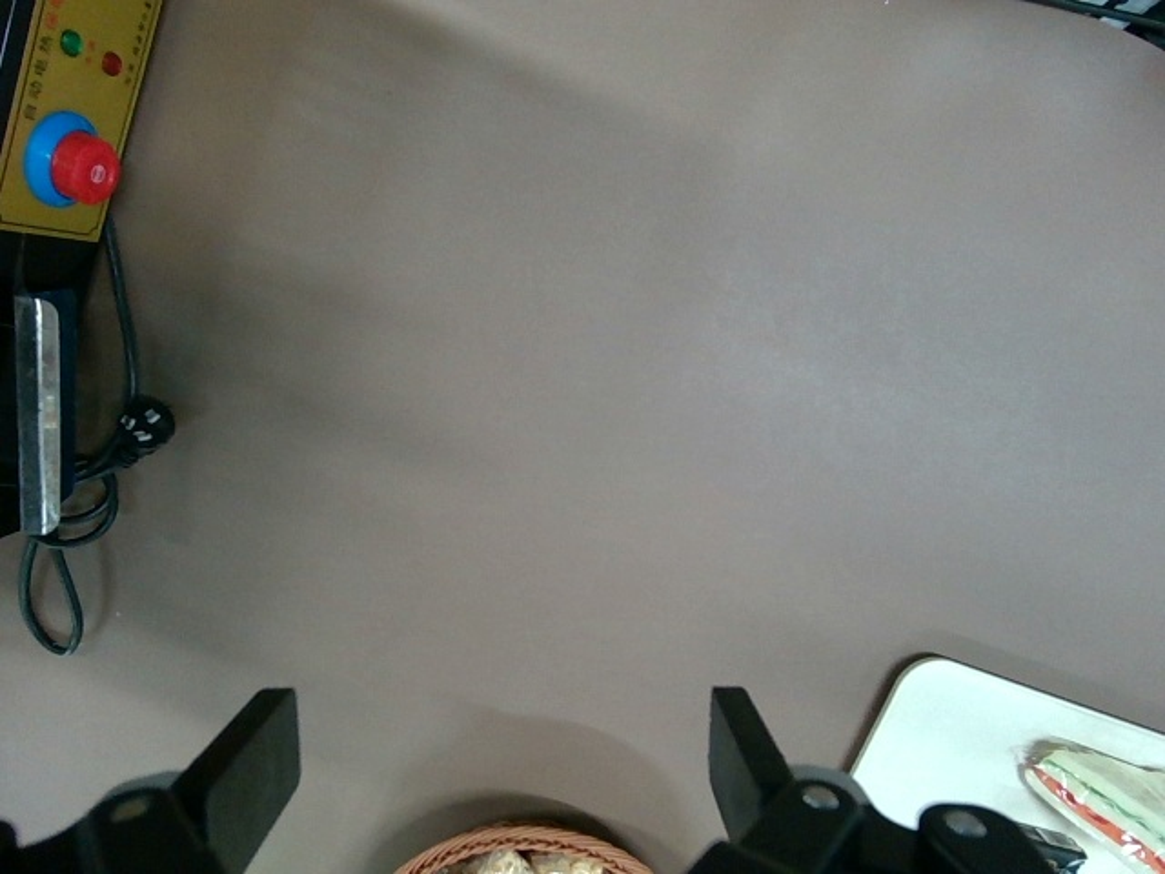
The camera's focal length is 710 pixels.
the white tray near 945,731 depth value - 0.549 meters
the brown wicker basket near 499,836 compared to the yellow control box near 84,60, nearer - The yellow control box
